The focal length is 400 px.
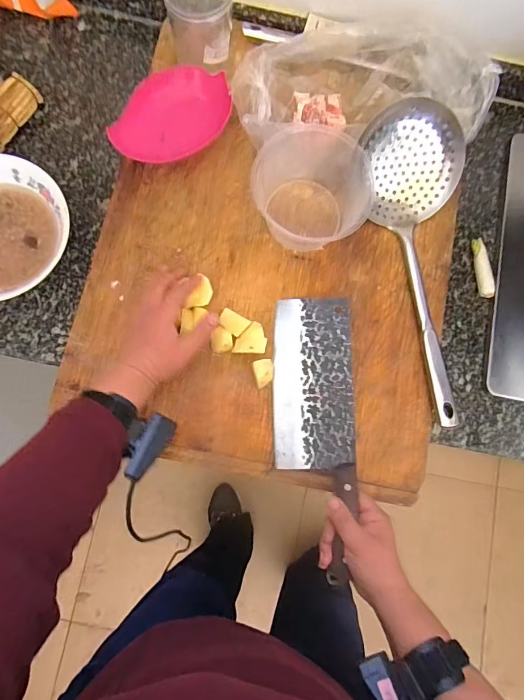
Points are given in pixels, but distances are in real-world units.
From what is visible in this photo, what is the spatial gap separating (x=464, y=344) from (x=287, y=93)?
1.340ft

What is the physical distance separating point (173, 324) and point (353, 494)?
0.921 ft

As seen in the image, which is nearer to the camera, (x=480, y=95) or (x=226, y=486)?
(x=480, y=95)

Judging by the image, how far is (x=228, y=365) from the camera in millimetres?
505

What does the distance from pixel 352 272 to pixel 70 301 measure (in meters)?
0.38

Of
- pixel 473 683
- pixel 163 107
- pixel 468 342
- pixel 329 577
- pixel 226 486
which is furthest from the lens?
pixel 226 486

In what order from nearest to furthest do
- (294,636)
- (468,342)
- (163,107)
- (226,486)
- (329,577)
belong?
1. (329,577)
2. (163,107)
3. (468,342)
4. (294,636)
5. (226,486)

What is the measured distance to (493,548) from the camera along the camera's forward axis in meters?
1.26

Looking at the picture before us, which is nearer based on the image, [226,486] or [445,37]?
[445,37]

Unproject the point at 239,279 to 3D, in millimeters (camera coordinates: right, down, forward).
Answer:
(-29, -90, 519)

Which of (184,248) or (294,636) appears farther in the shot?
(294,636)

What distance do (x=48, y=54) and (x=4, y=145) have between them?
154mm

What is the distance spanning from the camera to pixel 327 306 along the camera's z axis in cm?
50.1

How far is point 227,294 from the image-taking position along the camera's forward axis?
0.52m

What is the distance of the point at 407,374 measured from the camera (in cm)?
51.4

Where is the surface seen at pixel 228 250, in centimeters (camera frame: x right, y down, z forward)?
(-4.4, -12.9, 52.3)

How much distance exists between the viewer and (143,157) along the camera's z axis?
1.721 feet

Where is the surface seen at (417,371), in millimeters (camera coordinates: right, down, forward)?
(198, 27, 515)

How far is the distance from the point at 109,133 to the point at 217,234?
0.580 ft

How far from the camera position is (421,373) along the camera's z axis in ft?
1.69

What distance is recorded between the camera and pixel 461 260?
57.4 cm

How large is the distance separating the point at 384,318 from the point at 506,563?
45.76 inches

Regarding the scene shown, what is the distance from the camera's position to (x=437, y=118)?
0.48 metres
